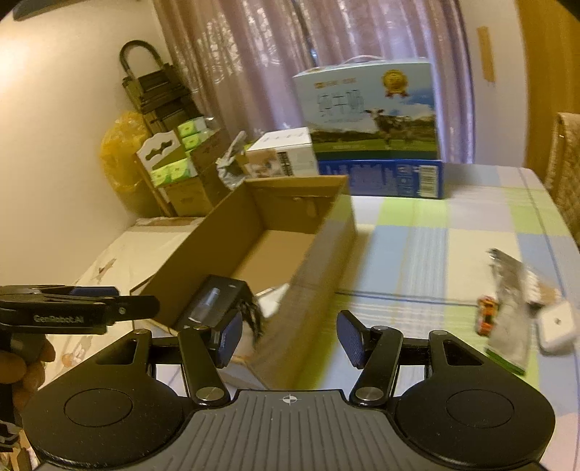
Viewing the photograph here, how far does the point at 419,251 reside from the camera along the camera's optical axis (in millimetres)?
427

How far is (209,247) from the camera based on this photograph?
0.448 metres

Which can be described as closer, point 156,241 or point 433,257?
point 433,257

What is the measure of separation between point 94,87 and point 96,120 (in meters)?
0.227

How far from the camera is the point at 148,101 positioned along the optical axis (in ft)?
4.668

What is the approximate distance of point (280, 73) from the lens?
1369mm

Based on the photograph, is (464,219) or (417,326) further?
(464,219)

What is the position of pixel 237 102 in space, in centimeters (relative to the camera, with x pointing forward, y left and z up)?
(160.4, 34.2, 98.8)

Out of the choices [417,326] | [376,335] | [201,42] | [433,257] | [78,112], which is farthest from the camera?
[201,42]

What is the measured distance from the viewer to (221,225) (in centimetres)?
46.8

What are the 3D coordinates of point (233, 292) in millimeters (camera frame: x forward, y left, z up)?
(404, 83, -64)

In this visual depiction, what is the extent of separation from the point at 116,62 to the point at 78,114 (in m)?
0.464

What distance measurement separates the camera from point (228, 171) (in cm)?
122.2

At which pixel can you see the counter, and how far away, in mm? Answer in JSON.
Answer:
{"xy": [417, 254], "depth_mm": 426}

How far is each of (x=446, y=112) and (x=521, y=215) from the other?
102.9 cm

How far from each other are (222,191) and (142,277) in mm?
566

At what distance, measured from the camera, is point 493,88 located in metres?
0.653

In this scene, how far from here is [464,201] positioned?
48.6 centimetres
